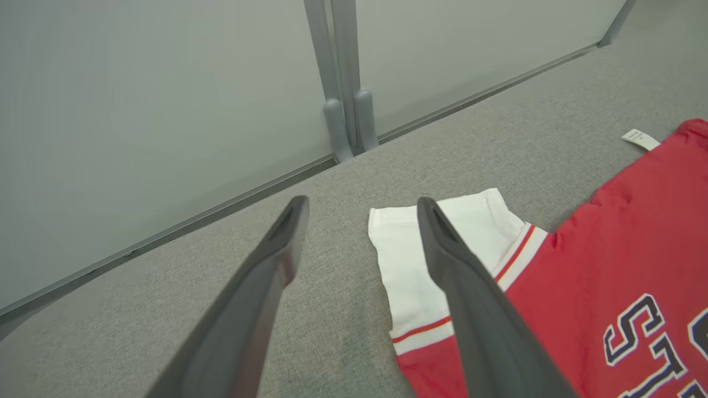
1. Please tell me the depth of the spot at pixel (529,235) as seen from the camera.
approx. 9.1 inches
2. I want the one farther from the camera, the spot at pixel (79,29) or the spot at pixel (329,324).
the spot at pixel (79,29)
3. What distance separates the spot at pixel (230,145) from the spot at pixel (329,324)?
approx. 16.7 inches
